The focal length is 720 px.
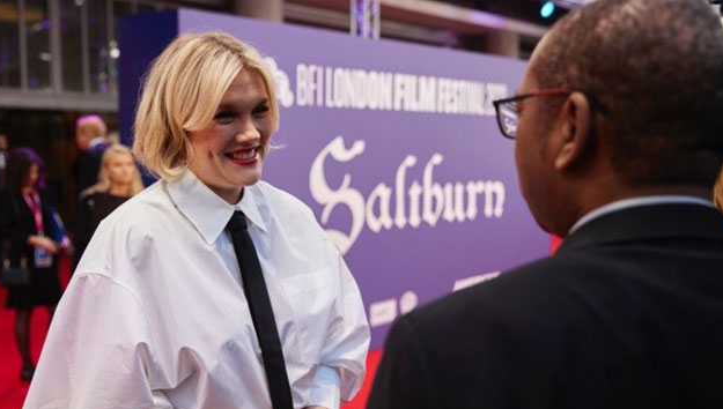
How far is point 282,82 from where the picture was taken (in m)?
3.83

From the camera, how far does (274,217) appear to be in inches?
61.9

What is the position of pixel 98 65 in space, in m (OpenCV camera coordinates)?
(-3.17, -1.68, 8.67)

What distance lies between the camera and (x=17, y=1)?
7816mm

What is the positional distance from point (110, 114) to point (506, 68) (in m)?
6.10

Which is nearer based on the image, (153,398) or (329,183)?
(153,398)

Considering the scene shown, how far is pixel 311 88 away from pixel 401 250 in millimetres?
1278

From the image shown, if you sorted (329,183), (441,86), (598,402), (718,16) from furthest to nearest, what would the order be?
1. (441,86)
2. (329,183)
3. (718,16)
4. (598,402)

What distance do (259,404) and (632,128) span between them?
945 mm

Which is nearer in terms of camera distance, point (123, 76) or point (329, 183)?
point (123, 76)

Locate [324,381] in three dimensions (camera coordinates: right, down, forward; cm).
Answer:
(-8, 37, 152)

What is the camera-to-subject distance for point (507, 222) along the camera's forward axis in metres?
5.66

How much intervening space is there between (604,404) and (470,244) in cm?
474

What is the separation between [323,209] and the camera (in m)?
4.09

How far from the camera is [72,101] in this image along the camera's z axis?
27.3 feet

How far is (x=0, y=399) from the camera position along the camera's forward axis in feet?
13.1

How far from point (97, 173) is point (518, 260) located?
330cm

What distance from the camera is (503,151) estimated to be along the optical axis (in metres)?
5.58

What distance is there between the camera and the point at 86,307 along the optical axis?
1.31m

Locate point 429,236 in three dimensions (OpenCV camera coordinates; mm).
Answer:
(465, 216, 4899)

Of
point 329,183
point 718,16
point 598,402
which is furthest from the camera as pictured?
point 329,183

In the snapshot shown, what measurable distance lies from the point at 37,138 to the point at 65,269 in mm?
2727

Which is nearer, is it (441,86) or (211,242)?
(211,242)
